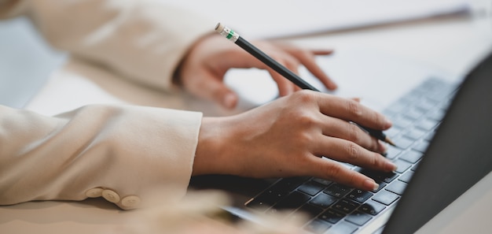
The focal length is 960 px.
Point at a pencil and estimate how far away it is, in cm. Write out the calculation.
Location: (283, 70)
Endpoints: (215, 26), (393, 144)
Apparent size = sqrt((393 - 215)**2 + (144 - 26)**2) = 214 px
Real size ~ 17.8 cm
Depth = focal length * real size / apparent size = 960 * 17.8 / 214 = 79.9 cm
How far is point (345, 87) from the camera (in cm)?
95.7
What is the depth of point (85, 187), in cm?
74.2
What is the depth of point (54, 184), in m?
0.739
